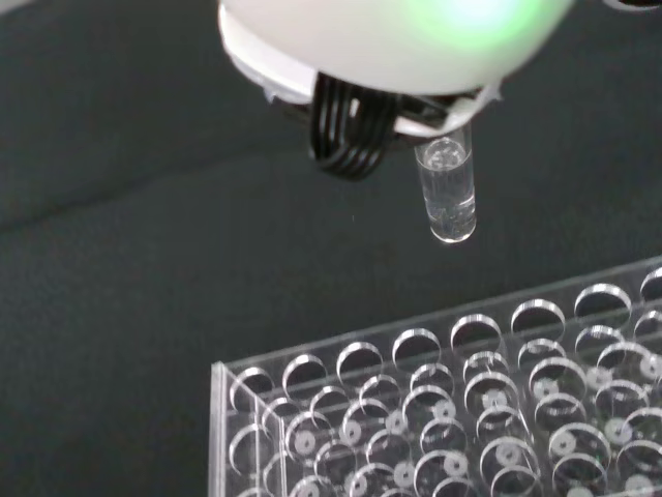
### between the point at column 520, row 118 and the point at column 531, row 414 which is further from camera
the point at column 520, row 118

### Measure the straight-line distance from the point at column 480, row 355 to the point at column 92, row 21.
0.524 metres

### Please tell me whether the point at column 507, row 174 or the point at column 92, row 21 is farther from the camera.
the point at column 92, row 21

